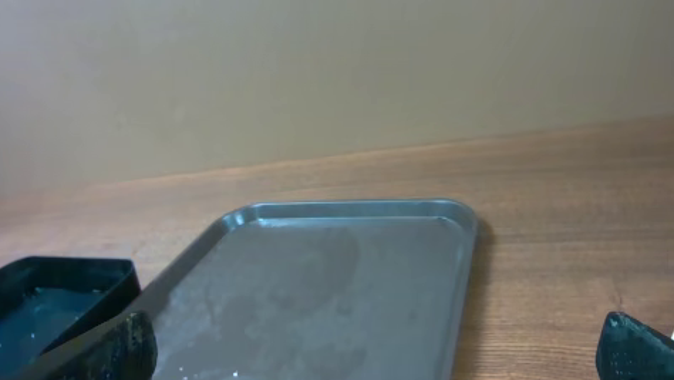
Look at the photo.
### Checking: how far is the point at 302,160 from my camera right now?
680mm

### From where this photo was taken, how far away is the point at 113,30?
655mm

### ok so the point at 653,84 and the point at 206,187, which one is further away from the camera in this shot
the point at 206,187

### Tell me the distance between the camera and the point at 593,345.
288mm

